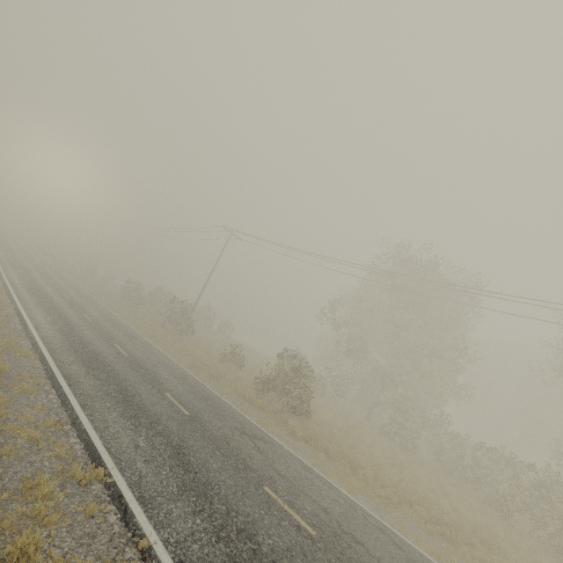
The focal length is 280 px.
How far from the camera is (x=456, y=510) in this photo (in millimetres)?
12656

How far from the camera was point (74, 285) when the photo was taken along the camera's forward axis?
1190 inches

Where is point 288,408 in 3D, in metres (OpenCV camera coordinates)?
(0.43, 7.37, 16.31)

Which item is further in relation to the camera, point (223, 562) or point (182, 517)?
point (182, 517)

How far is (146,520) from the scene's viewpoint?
18.2 ft

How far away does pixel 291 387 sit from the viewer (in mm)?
16969

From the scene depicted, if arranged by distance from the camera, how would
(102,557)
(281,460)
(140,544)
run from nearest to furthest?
(102,557)
(140,544)
(281,460)

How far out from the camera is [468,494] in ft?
52.1

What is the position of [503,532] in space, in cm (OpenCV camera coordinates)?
(970, 1097, 1230)

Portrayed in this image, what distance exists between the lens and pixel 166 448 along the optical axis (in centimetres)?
804

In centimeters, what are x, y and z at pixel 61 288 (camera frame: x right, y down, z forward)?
(-1968, 59, 2514)

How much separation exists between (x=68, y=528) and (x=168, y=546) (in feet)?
5.79

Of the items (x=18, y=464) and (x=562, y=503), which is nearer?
(x=18, y=464)

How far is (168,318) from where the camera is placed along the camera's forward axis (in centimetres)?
2894

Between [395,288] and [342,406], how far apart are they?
11.5 m

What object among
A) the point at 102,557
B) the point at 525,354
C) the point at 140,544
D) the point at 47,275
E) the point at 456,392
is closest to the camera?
the point at 102,557

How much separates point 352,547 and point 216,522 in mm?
3669

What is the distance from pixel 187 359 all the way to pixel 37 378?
11300 millimetres

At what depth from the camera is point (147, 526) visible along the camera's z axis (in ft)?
17.8

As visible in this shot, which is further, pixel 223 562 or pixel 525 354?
pixel 525 354

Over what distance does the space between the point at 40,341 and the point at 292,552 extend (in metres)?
12.4

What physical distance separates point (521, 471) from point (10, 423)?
2133 centimetres

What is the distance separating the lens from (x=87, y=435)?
732 cm
